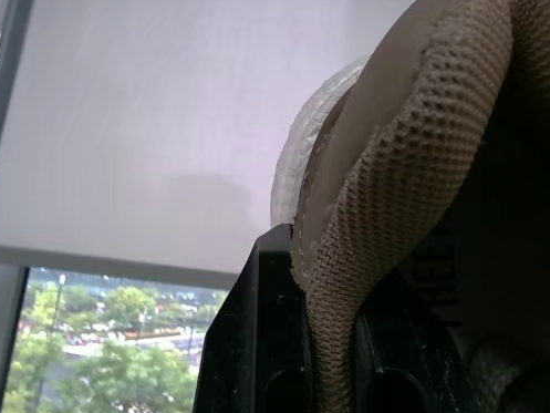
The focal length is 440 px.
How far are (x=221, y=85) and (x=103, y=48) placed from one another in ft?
0.72

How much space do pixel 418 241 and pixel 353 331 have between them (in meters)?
0.02

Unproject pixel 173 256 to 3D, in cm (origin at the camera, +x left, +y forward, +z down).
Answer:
(17.3, 74.3, 8.5)

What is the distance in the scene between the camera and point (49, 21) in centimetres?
76.2

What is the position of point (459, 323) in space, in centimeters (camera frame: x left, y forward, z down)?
(-4.1, 9.7, 2.6)

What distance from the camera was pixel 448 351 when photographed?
6.1cm

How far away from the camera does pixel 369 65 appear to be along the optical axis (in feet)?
0.22

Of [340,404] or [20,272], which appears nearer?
[340,404]

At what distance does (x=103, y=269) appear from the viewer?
723 millimetres

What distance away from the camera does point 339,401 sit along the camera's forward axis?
0.208 feet

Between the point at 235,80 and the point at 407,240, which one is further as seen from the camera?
the point at 235,80

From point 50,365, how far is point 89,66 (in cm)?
51.5

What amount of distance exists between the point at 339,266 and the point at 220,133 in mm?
746

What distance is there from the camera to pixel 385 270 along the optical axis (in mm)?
64

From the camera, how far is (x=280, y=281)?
0.07 m

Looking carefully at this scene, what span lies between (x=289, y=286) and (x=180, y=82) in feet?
2.56

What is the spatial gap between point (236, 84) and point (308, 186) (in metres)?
0.76

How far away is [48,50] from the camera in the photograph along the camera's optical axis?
0.75 m

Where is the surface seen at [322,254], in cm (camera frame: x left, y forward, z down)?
(-0.7, 6.2, 0.7)

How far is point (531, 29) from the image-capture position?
0.198 ft
